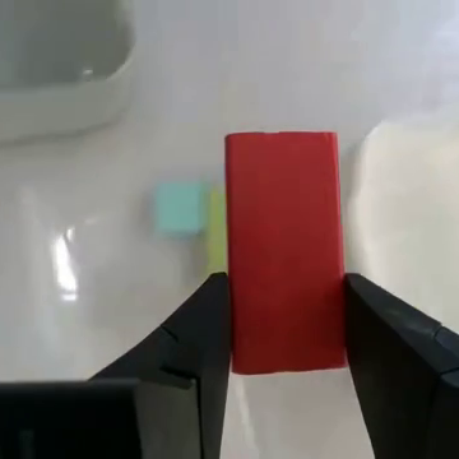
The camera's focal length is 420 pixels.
Question: Length of the red block seen at [283, 249]?
(a) 40 millimeters
(b) 28 millimeters
(c) 58 millimeters
Answer: (c)

Question: What's the minimum gripper opening that fits around the red block seen at [283, 249]?
(a) 39 millimeters
(b) 28 millimeters
Answer: (b)

Question: What depth does the camera see the red block seen at [283, 249] at?
(a) 20 millimeters
(b) 100 millimeters
(c) 58 millimeters
(d) 34 millimeters
Answer: (b)

